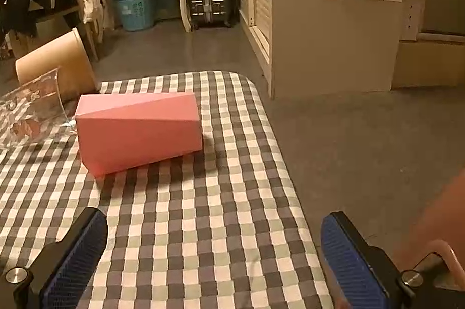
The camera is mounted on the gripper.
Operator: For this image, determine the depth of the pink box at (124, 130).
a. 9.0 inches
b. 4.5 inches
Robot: a
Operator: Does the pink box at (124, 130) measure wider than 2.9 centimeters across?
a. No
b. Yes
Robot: b
